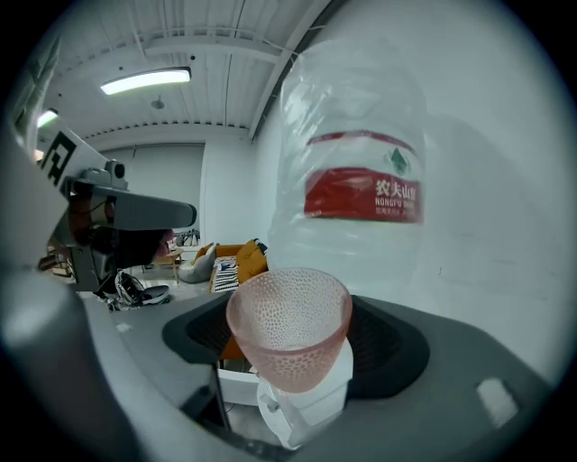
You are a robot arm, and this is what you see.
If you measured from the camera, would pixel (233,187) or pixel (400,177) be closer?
The nearer one is pixel (400,177).
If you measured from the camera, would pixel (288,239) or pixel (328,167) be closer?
The nearer one is pixel (328,167).
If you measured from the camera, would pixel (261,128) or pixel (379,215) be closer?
The nearer one is pixel (379,215).
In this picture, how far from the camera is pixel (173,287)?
Close to 147.9 centimeters.
